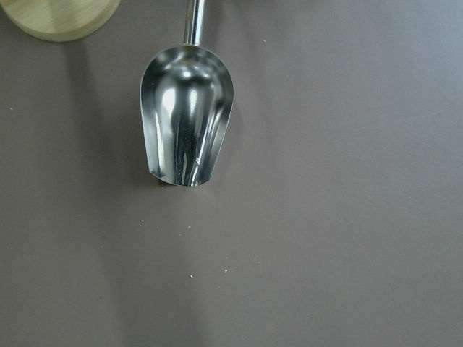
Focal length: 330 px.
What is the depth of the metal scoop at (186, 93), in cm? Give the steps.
Actual span ≈ 9.7 cm
Edges: (139, 93), (233, 93)
Span in the image = 233 − 139 = 94 px
Depth = focal length × actual span ÷ span in the image = 330 × 9.7 ÷ 94 = 34.1 cm
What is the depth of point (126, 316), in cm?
37.9
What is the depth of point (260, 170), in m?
0.380
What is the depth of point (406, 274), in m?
0.374
